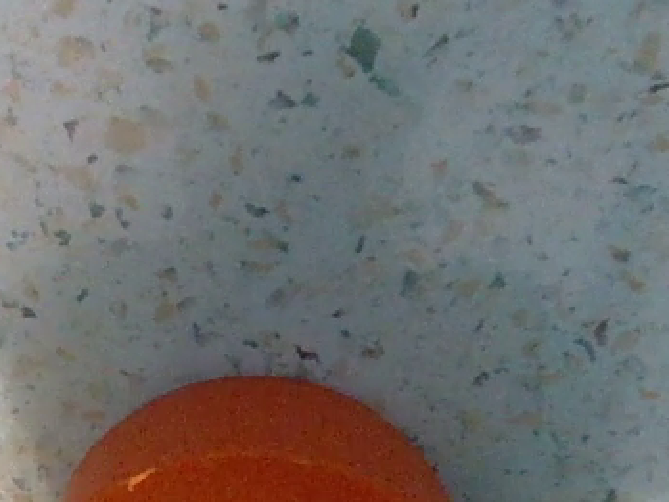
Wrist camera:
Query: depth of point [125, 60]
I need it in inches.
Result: 3.1 in
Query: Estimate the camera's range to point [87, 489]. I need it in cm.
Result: 7.4 cm
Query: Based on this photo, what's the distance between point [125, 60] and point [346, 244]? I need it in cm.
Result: 3.1 cm
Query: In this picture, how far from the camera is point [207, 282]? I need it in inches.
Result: 3.4 in
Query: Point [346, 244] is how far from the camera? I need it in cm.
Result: 8.5 cm
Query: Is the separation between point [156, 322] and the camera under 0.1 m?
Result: yes
